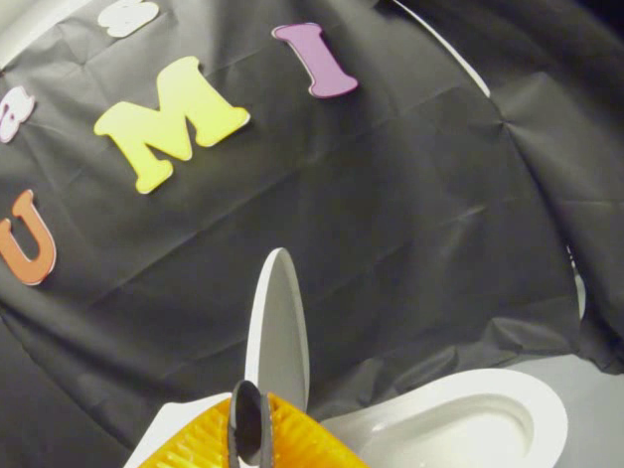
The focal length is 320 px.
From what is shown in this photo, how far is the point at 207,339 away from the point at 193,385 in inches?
9.98

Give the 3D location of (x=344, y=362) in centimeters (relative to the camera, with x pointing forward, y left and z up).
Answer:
(106.1, -13.1, -51.7)

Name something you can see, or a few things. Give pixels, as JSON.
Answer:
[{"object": "white ceramic toilet bowl", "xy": [532, 408]}, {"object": "thin white oval toilet lid", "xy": [276, 330]}]

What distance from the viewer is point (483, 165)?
3.030 ft

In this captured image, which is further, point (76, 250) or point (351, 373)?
point (351, 373)

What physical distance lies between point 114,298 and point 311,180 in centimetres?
78.9

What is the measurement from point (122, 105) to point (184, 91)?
0.21 m

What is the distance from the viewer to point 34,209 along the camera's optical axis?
82.3 centimetres

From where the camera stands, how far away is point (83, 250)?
0.88 meters

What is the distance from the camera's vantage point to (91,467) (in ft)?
2.45

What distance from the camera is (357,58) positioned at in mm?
883

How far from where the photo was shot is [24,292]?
844 mm

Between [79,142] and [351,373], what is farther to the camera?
[351,373]

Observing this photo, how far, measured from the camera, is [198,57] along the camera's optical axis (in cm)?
82.2

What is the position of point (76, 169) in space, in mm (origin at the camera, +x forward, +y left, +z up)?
(826, 752, 279)

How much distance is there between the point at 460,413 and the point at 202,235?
85.2 centimetres

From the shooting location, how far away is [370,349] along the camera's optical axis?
41.99 inches
